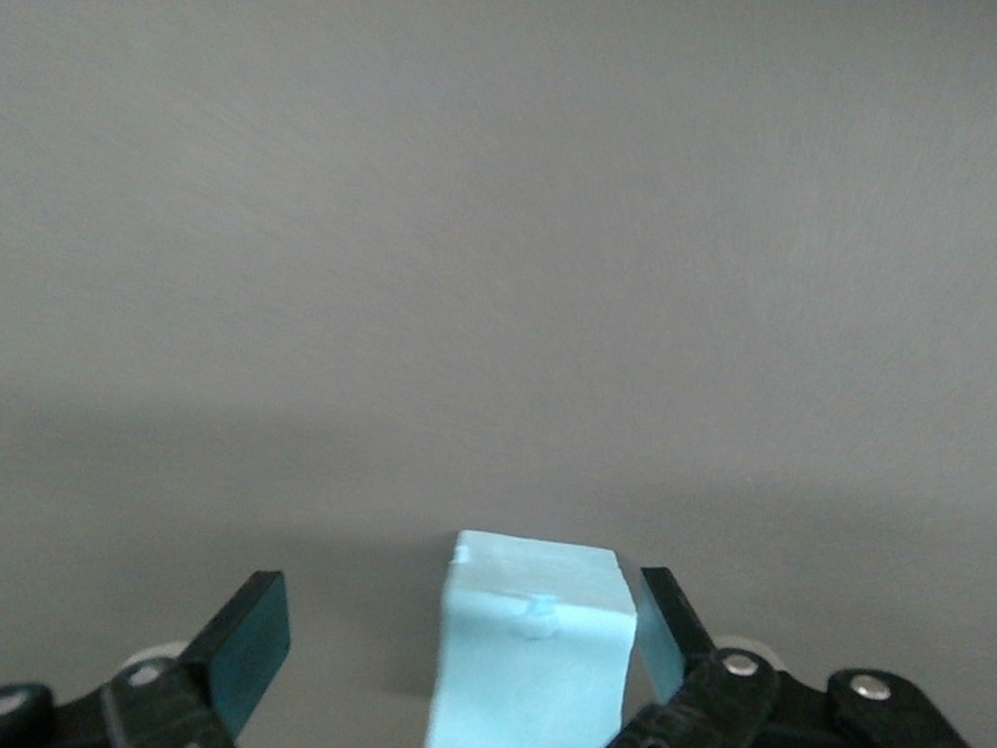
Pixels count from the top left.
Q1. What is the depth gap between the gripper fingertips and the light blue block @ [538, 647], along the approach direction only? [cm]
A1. 3.0 centimetres

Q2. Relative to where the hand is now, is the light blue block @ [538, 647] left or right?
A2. right

